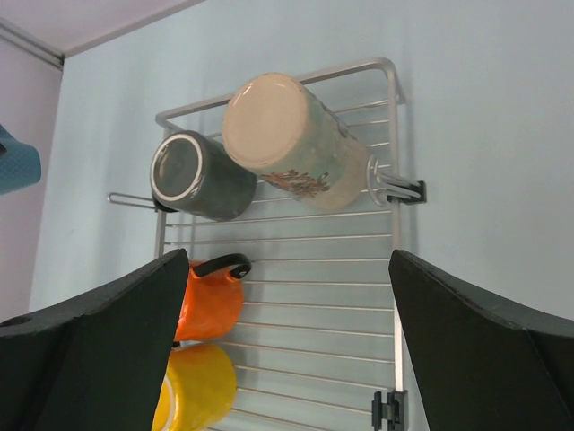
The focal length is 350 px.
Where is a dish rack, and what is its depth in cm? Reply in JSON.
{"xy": [314, 346], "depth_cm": 39.5}
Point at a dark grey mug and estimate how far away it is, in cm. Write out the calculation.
Position in the image: (195, 180)
Edge pixels: (152, 162), (254, 188)
Apparent span = √((254 - 152)² + (188 - 162)²) = 105 px
Real span ≈ 11.3 cm
Depth = focal length · real span / apparent span = 350 · 11.3 / 105 = 37.7 cm
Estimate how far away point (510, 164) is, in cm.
33.8
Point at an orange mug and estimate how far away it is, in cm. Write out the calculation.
Position in the image: (212, 305)
Edge pixels: (205, 338), (222, 256)
Apparent span = √((222 - 205)² + (338 - 256)²) = 84 px
Real span ≈ 9.0 cm
Depth = focal length · real span / apparent span = 350 · 9.0 / 84 = 37.5 cm
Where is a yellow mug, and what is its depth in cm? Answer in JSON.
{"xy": [200, 382], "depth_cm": 34.4}
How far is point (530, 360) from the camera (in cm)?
6.1
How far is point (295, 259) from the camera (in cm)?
41.7
